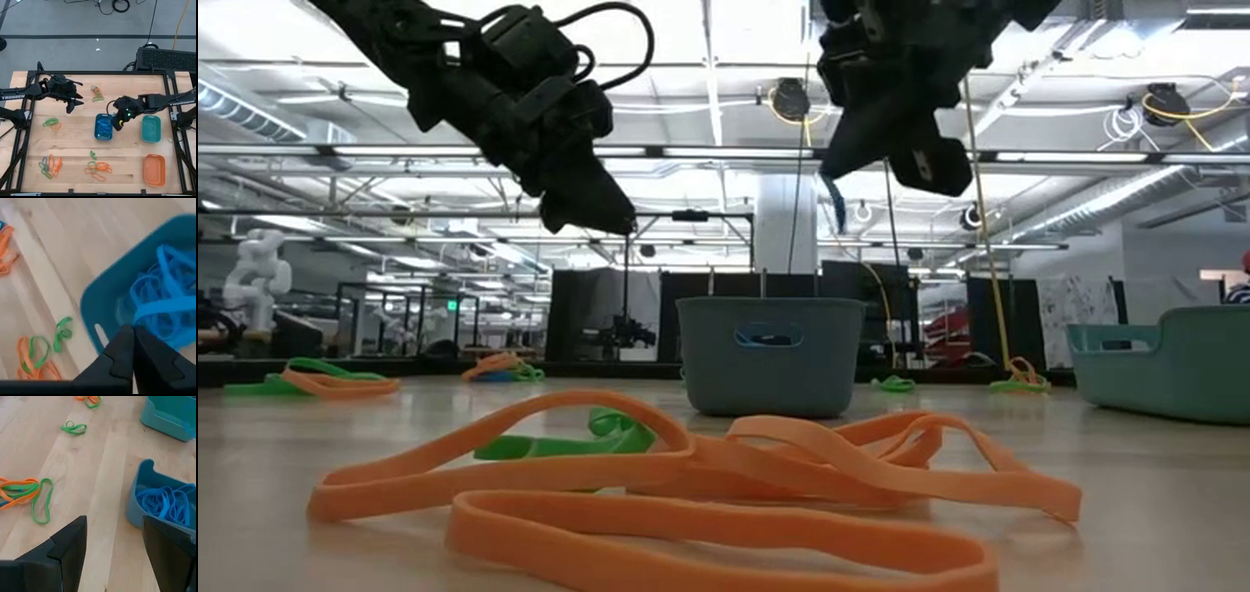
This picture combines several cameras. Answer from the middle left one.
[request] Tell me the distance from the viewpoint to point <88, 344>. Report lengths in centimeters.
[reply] Close to 30.7cm.
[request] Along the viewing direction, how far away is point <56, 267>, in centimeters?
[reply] 35.7cm from the camera.
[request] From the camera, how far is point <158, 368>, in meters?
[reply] Looks like 0.066m.
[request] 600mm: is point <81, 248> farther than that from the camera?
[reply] no
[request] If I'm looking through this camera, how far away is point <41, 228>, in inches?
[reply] Depth: 15.3in.
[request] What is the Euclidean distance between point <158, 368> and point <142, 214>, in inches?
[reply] approx 10.0in
